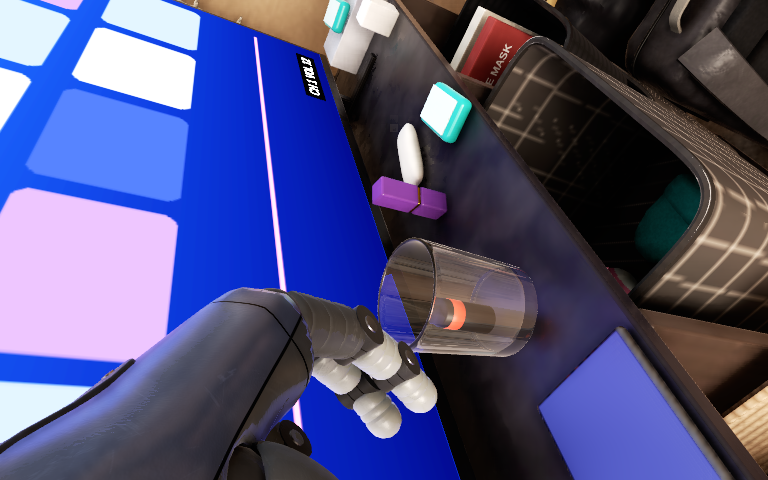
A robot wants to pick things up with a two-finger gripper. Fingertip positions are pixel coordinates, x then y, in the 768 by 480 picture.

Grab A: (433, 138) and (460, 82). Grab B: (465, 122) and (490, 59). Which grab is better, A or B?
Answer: A

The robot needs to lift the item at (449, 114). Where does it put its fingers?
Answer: [[436, 142], [463, 82]]

